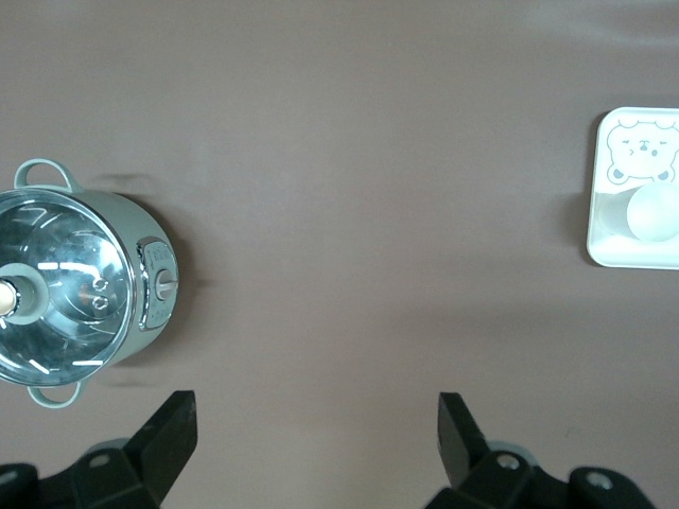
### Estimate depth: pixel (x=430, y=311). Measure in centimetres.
60.8

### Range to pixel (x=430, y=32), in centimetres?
57.1

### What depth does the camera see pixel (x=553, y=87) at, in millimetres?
571

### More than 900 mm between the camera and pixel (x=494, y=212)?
nope

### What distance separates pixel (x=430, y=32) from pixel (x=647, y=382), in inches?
23.6

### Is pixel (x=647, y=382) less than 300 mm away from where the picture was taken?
nope

